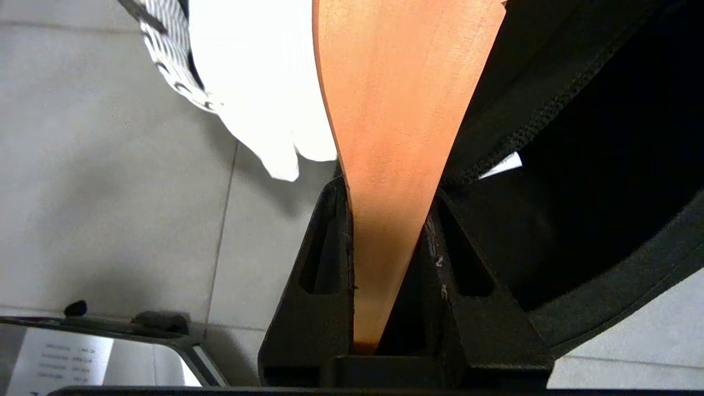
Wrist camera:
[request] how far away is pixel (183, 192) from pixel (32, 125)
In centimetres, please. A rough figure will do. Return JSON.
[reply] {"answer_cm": 35}
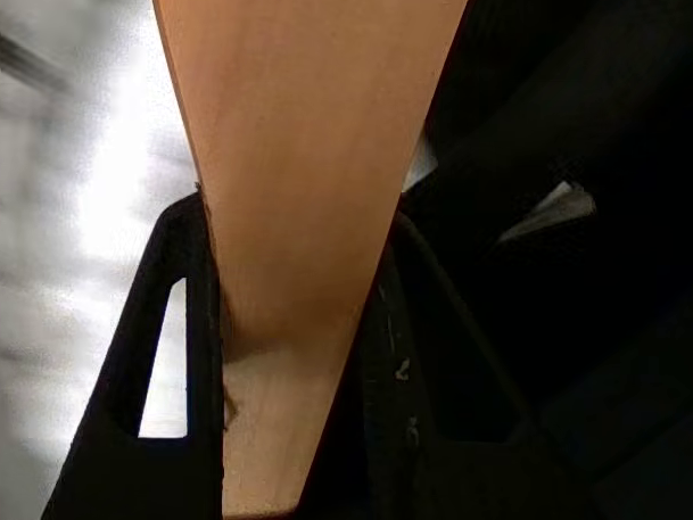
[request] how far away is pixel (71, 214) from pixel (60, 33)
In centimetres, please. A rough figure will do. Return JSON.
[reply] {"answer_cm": 8}
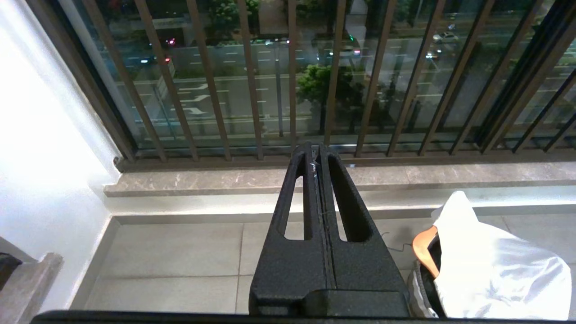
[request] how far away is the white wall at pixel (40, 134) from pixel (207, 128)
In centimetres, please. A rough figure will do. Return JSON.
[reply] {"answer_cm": 51}
